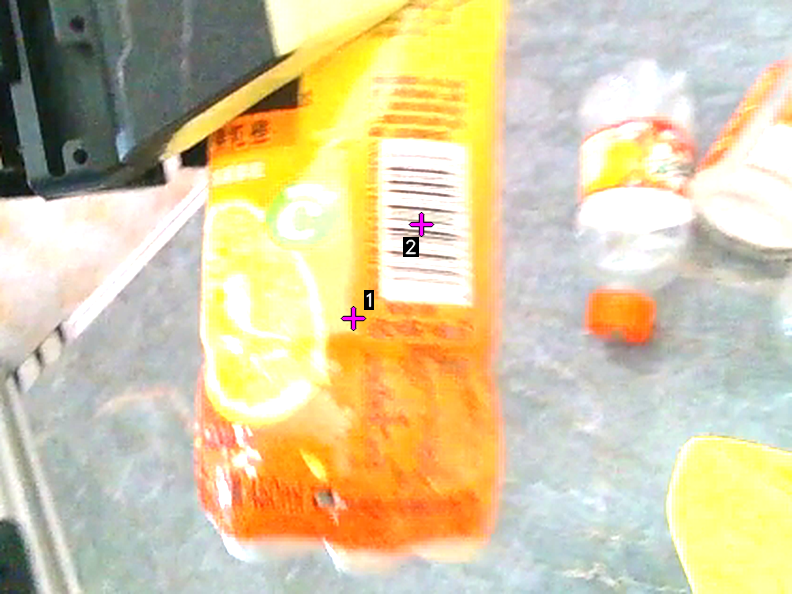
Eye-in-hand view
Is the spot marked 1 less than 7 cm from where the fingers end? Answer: yes
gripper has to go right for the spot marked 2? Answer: yes
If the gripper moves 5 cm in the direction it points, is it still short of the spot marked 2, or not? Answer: yes
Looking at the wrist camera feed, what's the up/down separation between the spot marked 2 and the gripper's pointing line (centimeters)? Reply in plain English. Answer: Moving 0.1 cm up aligns it.
